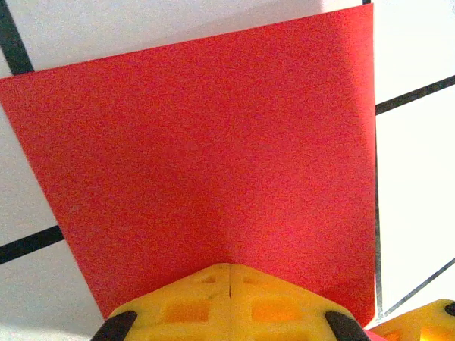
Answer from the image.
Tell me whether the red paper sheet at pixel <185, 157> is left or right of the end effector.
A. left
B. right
A
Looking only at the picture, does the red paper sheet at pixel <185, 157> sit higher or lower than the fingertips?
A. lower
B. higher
B
